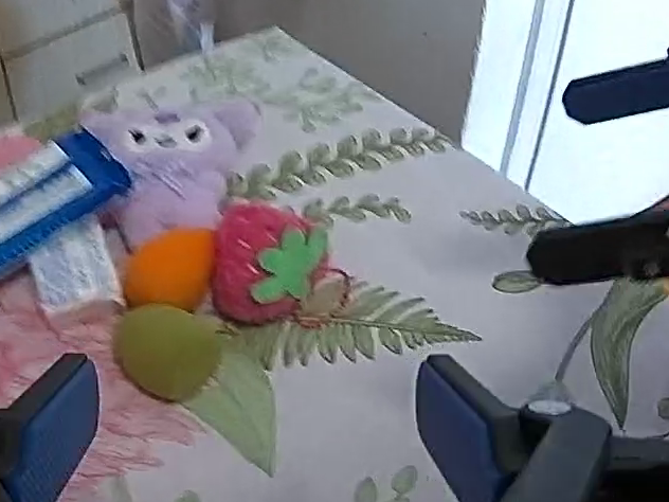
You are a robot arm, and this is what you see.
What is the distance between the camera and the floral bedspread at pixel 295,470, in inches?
12.9 in
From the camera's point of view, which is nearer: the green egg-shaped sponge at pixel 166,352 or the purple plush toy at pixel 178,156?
the green egg-shaped sponge
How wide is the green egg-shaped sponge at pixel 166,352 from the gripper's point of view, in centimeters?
4.9 cm
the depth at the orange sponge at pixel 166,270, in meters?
0.375 m
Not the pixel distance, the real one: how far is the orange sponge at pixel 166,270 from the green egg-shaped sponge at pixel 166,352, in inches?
1.8 in
